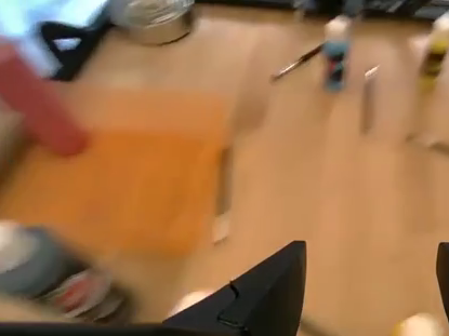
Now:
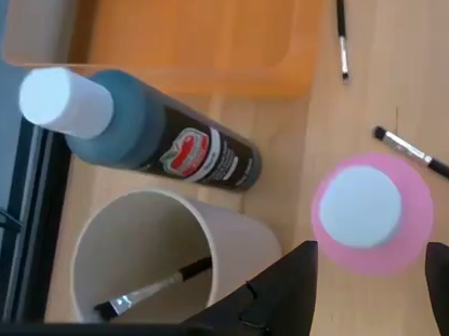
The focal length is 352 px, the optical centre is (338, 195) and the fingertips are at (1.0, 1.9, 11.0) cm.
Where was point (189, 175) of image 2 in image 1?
[69, 311]
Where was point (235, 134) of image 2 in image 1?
[120, 280]
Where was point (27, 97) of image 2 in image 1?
out of view
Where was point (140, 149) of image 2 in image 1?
[39, 283]
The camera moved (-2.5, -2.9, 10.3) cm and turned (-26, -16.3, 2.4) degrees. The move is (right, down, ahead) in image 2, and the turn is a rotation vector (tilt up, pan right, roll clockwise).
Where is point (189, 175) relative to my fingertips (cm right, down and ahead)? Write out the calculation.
In image 1: (69, 311)
Lens distortion: small, but the shift is too small to rely on once the turn is undone
Estimated depth ≈ 22.2 cm
Right of the camera = (x − centre x) × depth ÷ focal length = (189 − 338) × 22.2 ÷ 352 = -9.4 cm
Down from the camera = (y − centre y) × depth ÷ focal length = (175 − 195) × 22.2 ÷ 352 = -1.3 cm
Offset = (right, down, depth) − fingertips = (-9.4, -1.3, 22.2) − (1.0, 1.9, 11.0) = (-10.4, -3.2, 11.2) cm
Would closing now pinch that exact spot? no
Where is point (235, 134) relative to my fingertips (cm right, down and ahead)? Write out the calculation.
In image 1: (120, 280)
Lens distortion: small, but the shift is too small to rely on once the turn is undone
Estimated depth ≈ 26.3 cm
Right of the camera = (x − centre x) × depth ÷ focal length = (235 − 338) × 26.3 ÷ 352 = -7.7 cm
Down from the camera = (y − centre y) × depth ÷ focal length = (134 − 195) × 26.3 ÷ 352 = -4.6 cm
Offset = (right, down, depth) − fingertips = (-7.7, -4.6, 26.3) − (1.0, 1.9, 11.0) = (-8.7, -6.5, 15.3) cm
Would closing now pinch that exact spot? no
